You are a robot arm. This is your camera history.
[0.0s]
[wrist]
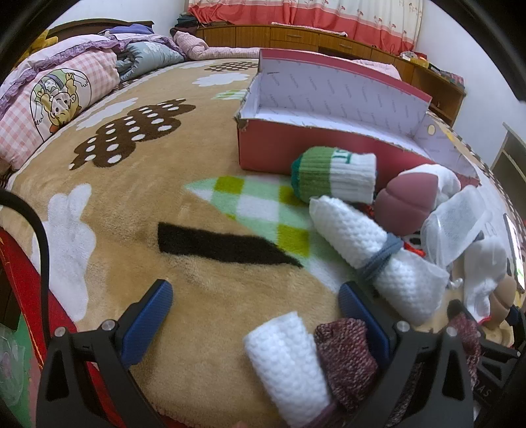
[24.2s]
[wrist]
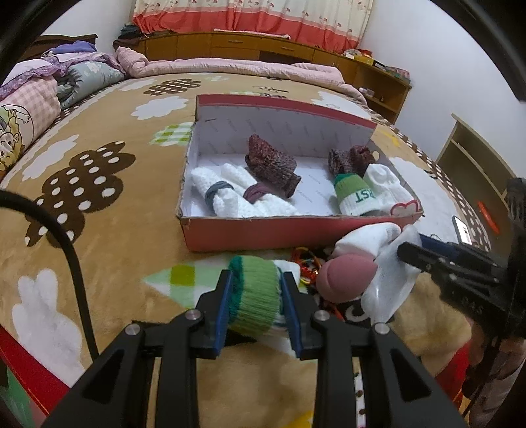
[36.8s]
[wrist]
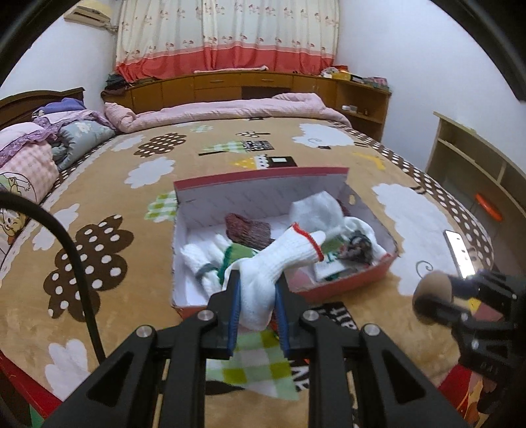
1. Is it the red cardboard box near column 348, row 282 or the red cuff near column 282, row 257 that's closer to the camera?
The red cardboard box near column 348, row 282 and the red cuff near column 282, row 257 differ in depth, and the closer of them is the red cuff.
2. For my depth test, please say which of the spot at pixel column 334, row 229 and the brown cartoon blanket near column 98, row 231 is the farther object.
Depth comparison of the spot at pixel column 334, row 229 and the brown cartoon blanket near column 98, row 231: the farther is the brown cartoon blanket near column 98, row 231.
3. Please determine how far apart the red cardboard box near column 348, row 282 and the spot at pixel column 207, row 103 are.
distance from the red cardboard box near column 348, row 282 to the spot at pixel column 207, row 103 is roughly 144.9 centimetres
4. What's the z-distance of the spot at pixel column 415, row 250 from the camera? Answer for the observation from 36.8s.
From the lens, the spot at pixel column 415, row 250 is about 27.2 centimetres away.
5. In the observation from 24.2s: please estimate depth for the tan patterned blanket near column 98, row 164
The estimated depth of the tan patterned blanket near column 98, row 164 from the camera is 24.7 centimetres.
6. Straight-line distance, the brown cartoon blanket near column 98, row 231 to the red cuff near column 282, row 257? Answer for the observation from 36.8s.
distance from the brown cartoon blanket near column 98, row 231 to the red cuff near column 282, row 257 is roughly 39.4 centimetres
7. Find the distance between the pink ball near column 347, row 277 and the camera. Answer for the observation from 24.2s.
The estimated depth of the pink ball near column 347, row 277 from the camera is 13.1 centimetres.
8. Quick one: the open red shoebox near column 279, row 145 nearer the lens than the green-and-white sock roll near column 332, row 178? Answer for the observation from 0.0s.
no
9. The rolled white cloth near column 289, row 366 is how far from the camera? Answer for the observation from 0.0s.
Seen from the camera, the rolled white cloth near column 289, row 366 lies at a depth of 6.2 centimetres.
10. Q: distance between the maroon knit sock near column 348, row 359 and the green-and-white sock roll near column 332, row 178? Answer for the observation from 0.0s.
Measured in 3D, the distance from the maroon knit sock near column 348, row 359 to the green-and-white sock roll near column 332, row 178 is 9.1 centimetres.
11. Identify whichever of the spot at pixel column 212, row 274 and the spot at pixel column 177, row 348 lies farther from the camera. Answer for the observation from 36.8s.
Ranking the spot at pixel column 212, row 274 and the spot at pixel column 177, row 348 by depth, the farther comes out as the spot at pixel column 212, row 274.
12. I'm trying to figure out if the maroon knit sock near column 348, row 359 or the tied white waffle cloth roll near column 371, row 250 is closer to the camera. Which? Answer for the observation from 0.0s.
Between the tied white waffle cloth roll near column 371, row 250 and the maroon knit sock near column 348, row 359, the nearer to the camera turns out to be the maroon knit sock.
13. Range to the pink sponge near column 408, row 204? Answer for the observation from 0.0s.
Along the camera's viewing axis, the pink sponge near column 408, row 204 is 9.5 centimetres out.
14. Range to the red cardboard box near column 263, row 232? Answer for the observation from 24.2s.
The distance between the lens and the red cardboard box near column 263, row 232 is 16.0 centimetres.
